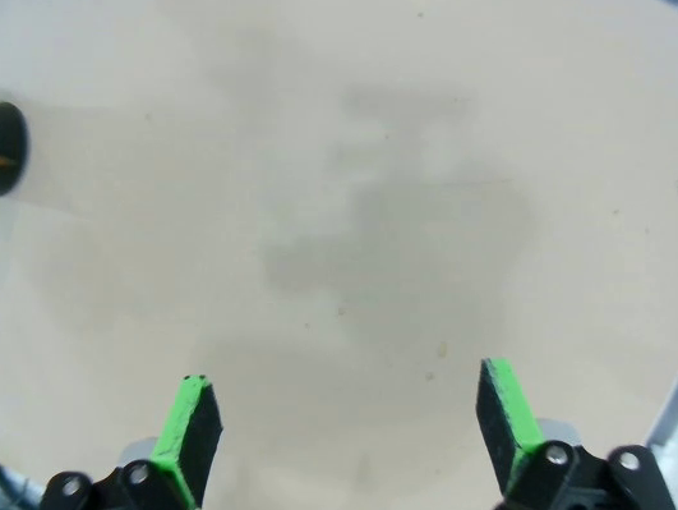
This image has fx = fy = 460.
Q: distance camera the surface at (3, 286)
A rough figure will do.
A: ~33 centimetres
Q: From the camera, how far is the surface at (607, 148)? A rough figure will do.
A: ~29 centimetres
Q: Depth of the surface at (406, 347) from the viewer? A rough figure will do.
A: ~32 centimetres
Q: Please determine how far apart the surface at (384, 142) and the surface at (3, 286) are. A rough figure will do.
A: ~34 centimetres
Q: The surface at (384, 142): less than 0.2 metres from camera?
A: Nope
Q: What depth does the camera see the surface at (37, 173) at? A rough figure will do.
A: ~31 centimetres
